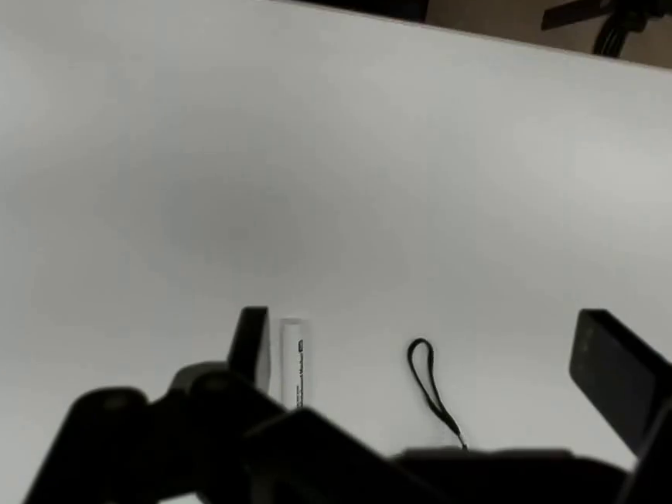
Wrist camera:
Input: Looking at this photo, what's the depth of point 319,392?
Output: 426 millimetres.
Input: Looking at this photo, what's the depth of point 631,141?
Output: 417 millimetres.
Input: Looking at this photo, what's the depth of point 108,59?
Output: 345 millimetres.
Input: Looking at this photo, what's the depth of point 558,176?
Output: 414 millimetres.
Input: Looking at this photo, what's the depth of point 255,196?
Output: 381 millimetres.
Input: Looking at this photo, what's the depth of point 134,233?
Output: 373 millimetres.
